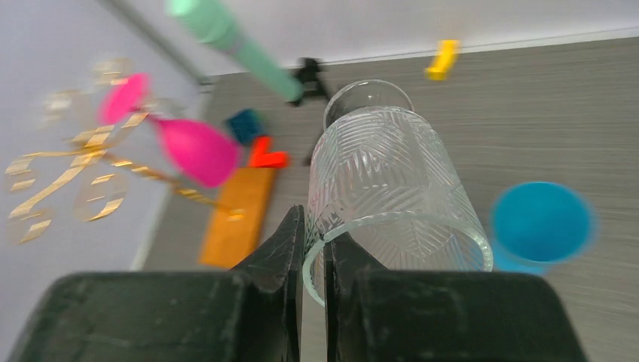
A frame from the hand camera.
Is the surface at x=336, y=228 less than 20 centimeters from the camera?

Yep

Is the surface at x=276, y=81 less than 80 centimeters from the camera?

Yep

Is the surface at x=350, y=259 less than 7 centimeters from the camera?

Nope

Is the surface at x=340, y=154 less than 20 centimeters from the camera?

Yep

Is the surface at x=377, y=67 less than 100 centimeters from the camera?

Yep

Is the surface at x=114, y=72 less than 34 centimeters from the camera?

Nope

